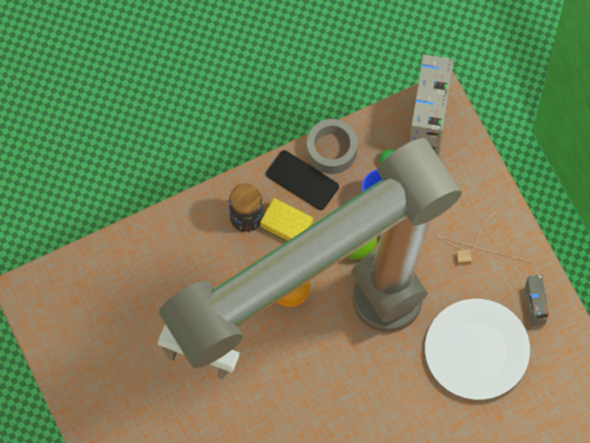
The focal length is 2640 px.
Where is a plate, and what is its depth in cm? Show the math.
Pixel: (477, 349)
Edge pixels: (441, 312), (514, 385)
Size in pixels = √((514 − 441)² + (385 − 312)²) = 103 px
True size ≈ 21.2 cm
Depth = focal length × true size ÷ size in pixels = 2640 × 21.2 ÷ 103 = 543.4 cm
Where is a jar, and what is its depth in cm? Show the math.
Pixel: (245, 208)
Edge pixels: (230, 208), (262, 208)
Size in pixels = 262 − 230 = 32 px
True size ≈ 6.7 cm
Depth = focal length × true size ÷ size in pixels = 2640 × 6.7 ÷ 32 = 552.8 cm
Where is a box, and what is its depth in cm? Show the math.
Pixel: (431, 101)
Edge pixels: (416, 103), (445, 107)
Size in pixels = √((445 − 416)² + (107 − 103)²) = 29 px
True size ≈ 6.0 cm
Depth = focal length × true size ÷ size in pixels = 2640 × 6.0 ÷ 29 = 546.2 cm
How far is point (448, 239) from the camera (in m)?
5.474
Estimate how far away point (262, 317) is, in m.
5.421
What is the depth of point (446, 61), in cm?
539.3
